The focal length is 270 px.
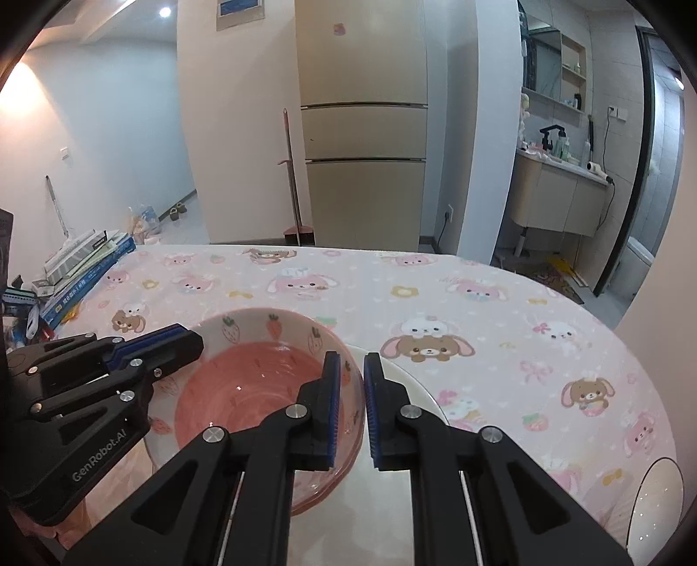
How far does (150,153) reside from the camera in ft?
7.125

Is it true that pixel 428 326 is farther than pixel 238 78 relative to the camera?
No

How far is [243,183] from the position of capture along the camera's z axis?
5.154 ft

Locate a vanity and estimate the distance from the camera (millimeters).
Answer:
(557,196), 1085 millimeters

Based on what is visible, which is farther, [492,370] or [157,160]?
[157,160]

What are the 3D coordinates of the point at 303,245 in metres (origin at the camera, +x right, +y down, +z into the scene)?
(-0.265, -0.272, 1.593)

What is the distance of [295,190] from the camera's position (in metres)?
1.356

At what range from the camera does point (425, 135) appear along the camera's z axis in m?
0.948

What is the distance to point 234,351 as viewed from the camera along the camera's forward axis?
15.5 centimetres

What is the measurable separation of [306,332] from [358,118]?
1.053 m

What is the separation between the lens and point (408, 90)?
2.713 ft

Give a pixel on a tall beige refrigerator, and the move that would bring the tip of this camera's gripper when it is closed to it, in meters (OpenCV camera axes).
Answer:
(363, 130), offset (0.067, -0.690, 0.822)

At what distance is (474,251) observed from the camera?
138.1cm

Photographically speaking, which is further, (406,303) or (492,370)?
(406,303)

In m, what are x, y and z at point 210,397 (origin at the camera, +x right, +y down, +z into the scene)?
(-0.083, 0.065, 0.139)

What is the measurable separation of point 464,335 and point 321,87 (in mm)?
1050

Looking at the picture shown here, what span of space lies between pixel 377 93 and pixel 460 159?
0.600m

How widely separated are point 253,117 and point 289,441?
1.727m

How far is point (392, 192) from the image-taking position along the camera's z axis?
3.660ft
